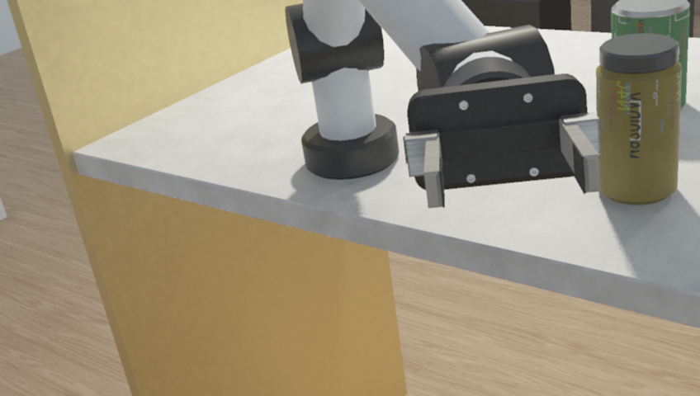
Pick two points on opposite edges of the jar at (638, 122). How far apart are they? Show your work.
Actual span ≈ 13.9 cm
Endpoints: (638, 34), (638, 205)
Span in pixels = 205 - 34 = 171 px
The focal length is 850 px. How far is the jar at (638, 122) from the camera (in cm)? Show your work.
Distance = focal length · actual span / span in pixels = 850 · 13.9 / 171 = 69.1 cm
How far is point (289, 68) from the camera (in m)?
1.20
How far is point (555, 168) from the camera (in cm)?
46.3
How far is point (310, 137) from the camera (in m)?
0.86
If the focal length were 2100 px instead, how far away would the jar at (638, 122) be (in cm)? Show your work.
Distance = focal length · actual span / span in pixels = 2100 · 13.9 / 171 = 170.7 cm
